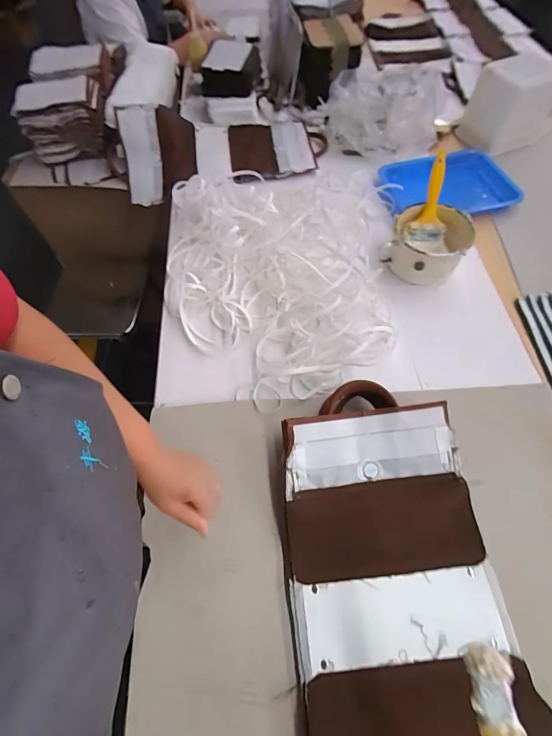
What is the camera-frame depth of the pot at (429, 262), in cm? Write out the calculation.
Edges: (385, 245), (473, 245)
True size parallel to the image plane ≈ 17.4 cm
Size in pixels = 473 − 385 = 88 px
Focal length ≈ 350 px
Depth = focal length × true size ÷ size in pixels = 350 × 17.4 ÷ 88 = 69.2 cm
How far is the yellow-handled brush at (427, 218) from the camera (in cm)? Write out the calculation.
Edges: (438, 152), (436, 247)
True size parallel to the image plane ≈ 18.7 cm
Size in pixels = √((438 − 436)² + (247 − 152)²) = 95 px
Depth = focal length × true size ÷ size in pixels = 350 × 18.7 ÷ 95 = 68.9 cm
